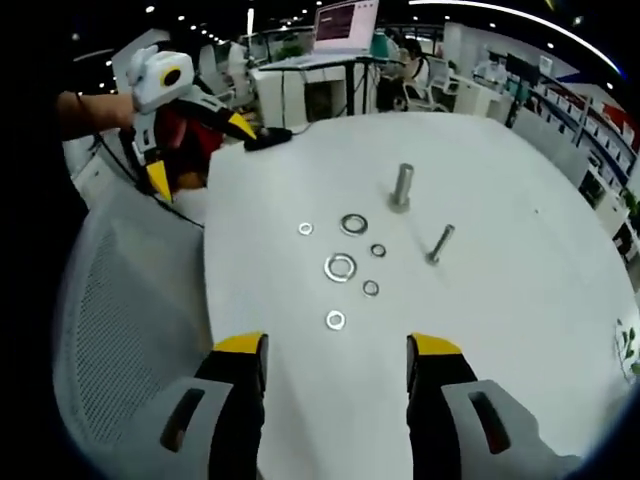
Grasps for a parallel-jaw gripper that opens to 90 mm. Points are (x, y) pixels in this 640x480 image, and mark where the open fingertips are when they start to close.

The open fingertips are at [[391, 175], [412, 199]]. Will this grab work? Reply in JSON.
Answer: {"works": true}

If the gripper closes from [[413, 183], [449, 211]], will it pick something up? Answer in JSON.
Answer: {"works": false, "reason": "finger_hits_object"}

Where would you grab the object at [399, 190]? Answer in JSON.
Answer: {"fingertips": [[386, 192], [417, 181]]}

